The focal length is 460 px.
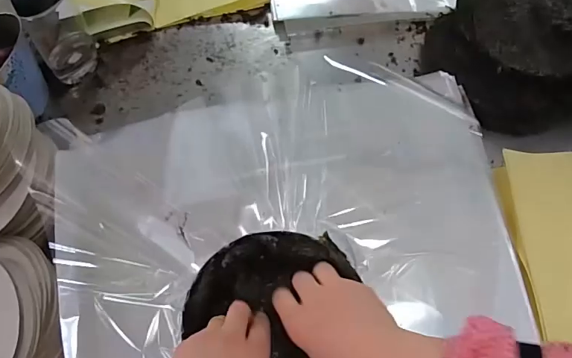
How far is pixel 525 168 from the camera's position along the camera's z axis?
1.582ft

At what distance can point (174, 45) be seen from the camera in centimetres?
64.4

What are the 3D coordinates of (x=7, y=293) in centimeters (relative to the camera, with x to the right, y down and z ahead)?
(-29.0, 10.0, 40.0)

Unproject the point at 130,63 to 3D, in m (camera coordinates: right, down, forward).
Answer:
(-0.227, -0.177, 0.636)

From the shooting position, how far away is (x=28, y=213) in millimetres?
478

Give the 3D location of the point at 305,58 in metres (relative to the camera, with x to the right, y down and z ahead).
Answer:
(0.023, -0.167, 0.622)

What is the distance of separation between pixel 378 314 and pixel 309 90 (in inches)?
12.63

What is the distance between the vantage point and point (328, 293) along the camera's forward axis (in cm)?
37.3

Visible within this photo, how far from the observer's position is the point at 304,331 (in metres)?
0.359

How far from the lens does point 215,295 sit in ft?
1.363

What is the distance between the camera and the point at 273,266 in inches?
18.51

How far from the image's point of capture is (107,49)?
0.653 metres

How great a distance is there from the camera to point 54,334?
1.428 feet
